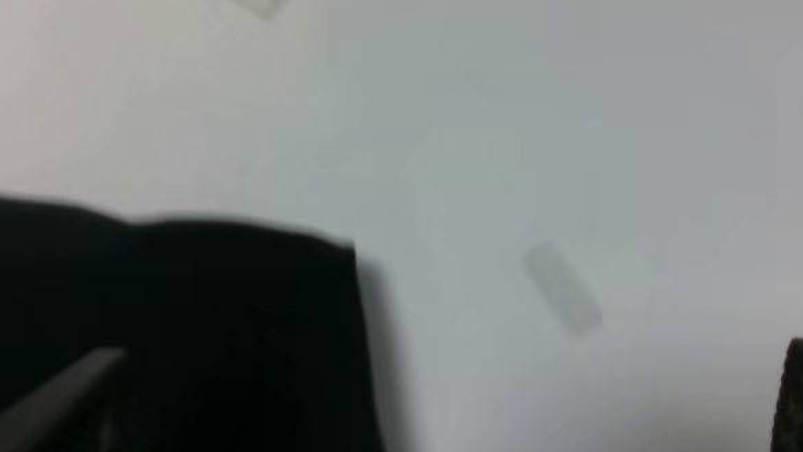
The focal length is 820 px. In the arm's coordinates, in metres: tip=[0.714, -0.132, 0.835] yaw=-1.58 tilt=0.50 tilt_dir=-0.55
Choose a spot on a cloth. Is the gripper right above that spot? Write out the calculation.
Cloth: pixel (238, 317)
Spot straight below the gripper: (363, 346)
Gap right in the picture ≈ -0.028 m
Gap up in the picture ≈ 0.009 m
Picture right, in the arm's axes = (cos(yaw), sin(yaw)) = (cos(-1.58), sin(-1.58)) = (-0.009, -1.000)
Picture up, in the arm's axes = (-sin(yaw), cos(yaw)) = (1.000, -0.009)
Move = gap right · picture right + gap up · picture up = -0.028 · (-0.009, -1.000) + 0.009 · (1.000, -0.009) = (0.009, 0.028) m
Target = tip + move = (0.714, -0.132) + (0.009, 0.028) = (0.723, -0.104) m
Length of the move = √(0.009² + 0.028²) = 0.029 m
Lined up (within 0.02 m)? 0.029 ≥ 0.02, so no
